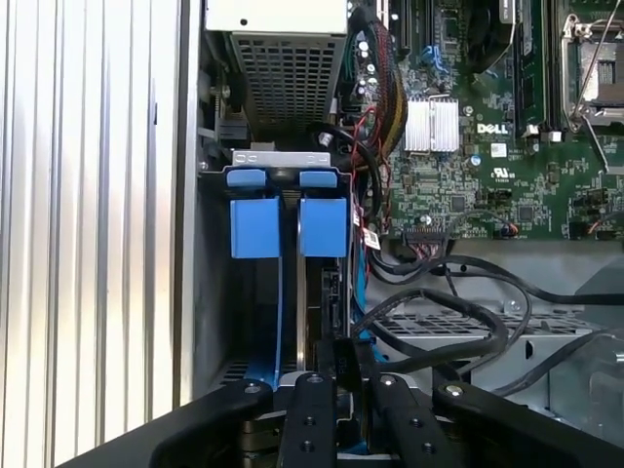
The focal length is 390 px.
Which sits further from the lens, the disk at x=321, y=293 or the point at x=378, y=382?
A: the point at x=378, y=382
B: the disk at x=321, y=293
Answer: B
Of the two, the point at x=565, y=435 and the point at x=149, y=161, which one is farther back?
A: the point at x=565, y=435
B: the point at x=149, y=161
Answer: B
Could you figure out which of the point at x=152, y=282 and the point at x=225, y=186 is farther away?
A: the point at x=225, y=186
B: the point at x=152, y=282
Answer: B
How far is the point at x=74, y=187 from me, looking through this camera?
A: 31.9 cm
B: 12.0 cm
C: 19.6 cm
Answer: A
